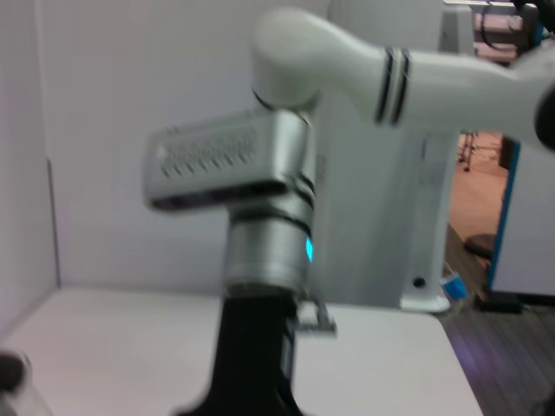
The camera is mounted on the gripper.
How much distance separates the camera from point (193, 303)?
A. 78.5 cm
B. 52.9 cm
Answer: A.
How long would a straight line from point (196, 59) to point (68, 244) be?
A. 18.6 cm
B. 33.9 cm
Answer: B.
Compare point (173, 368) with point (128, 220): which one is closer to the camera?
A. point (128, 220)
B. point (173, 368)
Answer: B.
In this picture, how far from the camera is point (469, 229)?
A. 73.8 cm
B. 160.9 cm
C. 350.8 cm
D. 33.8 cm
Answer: C.
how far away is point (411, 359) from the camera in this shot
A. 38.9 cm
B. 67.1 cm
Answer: B.
